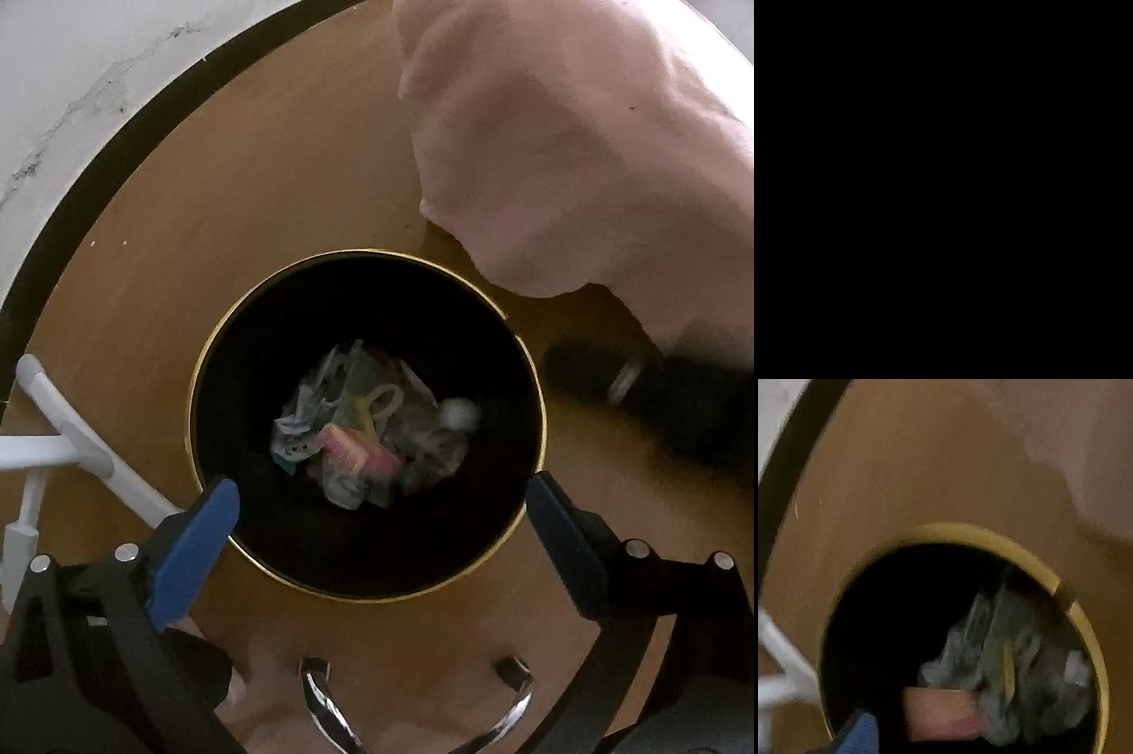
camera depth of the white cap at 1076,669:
34.8 centimetres
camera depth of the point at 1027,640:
40.9 centimetres
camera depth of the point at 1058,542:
49.6 centimetres
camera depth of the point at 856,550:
69.0 centimetres
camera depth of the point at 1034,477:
53.3 centimetres
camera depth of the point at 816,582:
73.7 centimetres
